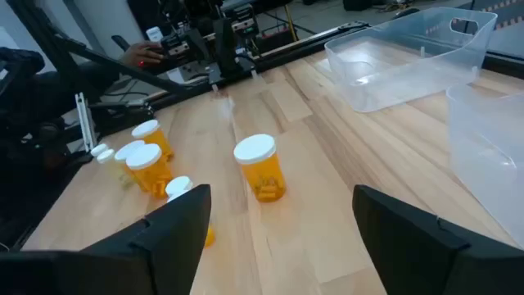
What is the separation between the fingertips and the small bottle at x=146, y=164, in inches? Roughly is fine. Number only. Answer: 11
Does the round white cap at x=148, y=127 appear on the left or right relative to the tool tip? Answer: left
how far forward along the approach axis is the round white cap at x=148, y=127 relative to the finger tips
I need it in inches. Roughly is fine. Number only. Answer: 12
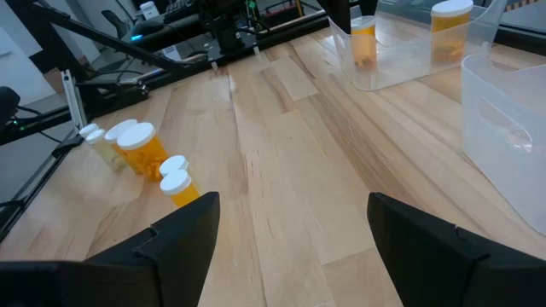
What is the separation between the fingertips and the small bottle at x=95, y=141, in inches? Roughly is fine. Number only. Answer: 15
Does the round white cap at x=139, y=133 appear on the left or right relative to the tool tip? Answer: left
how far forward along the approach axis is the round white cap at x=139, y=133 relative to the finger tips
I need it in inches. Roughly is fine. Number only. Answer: 9
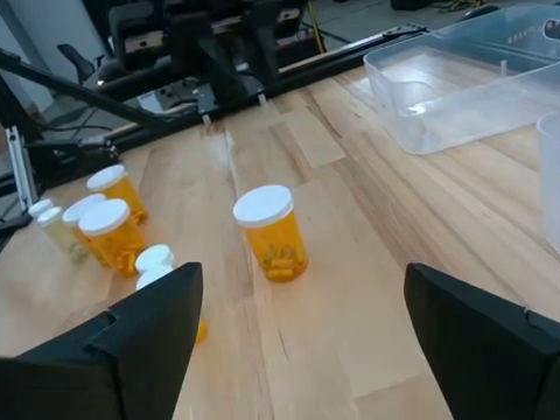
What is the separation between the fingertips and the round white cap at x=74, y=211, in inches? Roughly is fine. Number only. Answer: 13
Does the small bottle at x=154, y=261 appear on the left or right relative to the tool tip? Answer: left
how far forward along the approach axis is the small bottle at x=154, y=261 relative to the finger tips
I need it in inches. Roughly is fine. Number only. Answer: 5
